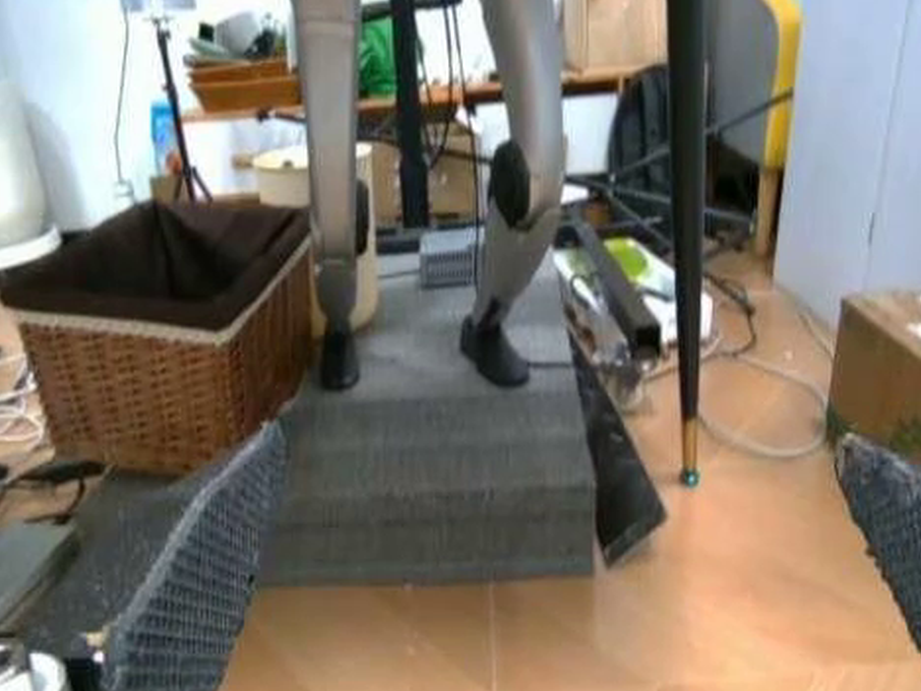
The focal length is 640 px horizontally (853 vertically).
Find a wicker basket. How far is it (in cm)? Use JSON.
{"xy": [138, 394], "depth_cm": 88.6}
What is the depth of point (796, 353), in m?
1.352
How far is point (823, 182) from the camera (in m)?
1.431
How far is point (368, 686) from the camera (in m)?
0.778
